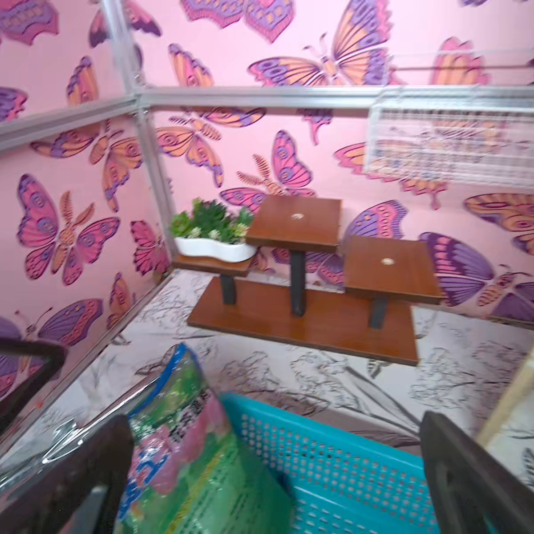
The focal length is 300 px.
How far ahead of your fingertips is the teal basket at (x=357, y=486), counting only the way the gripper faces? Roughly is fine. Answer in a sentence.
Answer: The forward offset of the teal basket at (x=357, y=486) from the gripper's fingertips along the gripper's axis is 16 centimeters.
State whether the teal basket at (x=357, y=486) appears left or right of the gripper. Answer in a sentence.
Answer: To center on the teal basket at (x=357, y=486), the arm must translate right.
